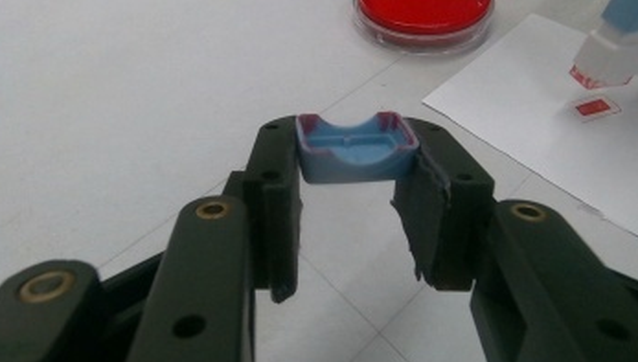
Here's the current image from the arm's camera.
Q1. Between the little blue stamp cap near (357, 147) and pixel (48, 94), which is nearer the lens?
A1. The little blue stamp cap near (357, 147).

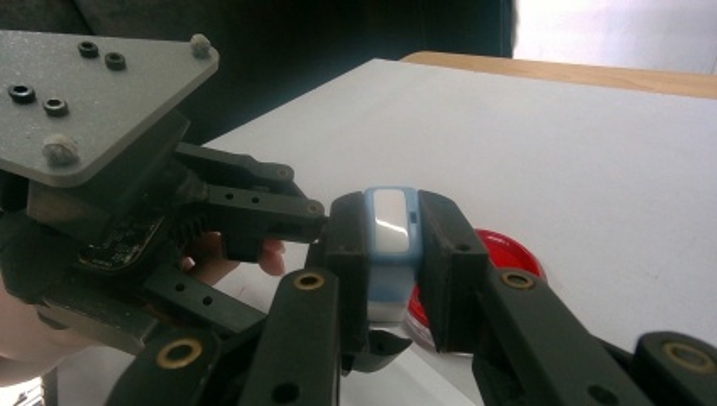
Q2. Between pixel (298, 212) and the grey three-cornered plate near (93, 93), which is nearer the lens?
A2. The grey three-cornered plate near (93, 93).

